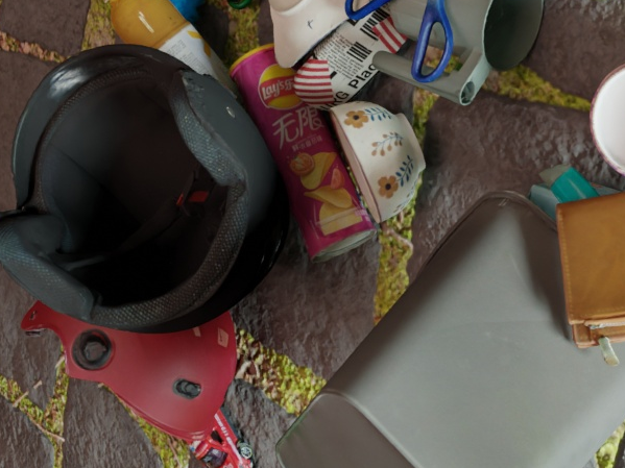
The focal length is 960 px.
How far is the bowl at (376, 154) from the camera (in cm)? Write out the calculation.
Edges: (352, 101), (396, 215)
Physical size across the line of sight ≈ 11.1 cm
Size in pixels = sqrt((396 - 352)^2 + (215 - 101)^2) = 122 px
Distance = focal length * physical size / size in pixels = 960 * 11.1 / 122 = 87.3 cm
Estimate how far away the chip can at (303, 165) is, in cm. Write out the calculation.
Edges: (253, 49), (347, 252)
Physical size across the line of sight ≈ 21.9 cm
Size in pixels = sqrt((347 - 253)^2 + (252 - 49)^2) = 224 px
Distance = focal length * physical size / size in pixels = 960 * 21.9 / 224 = 93.9 cm
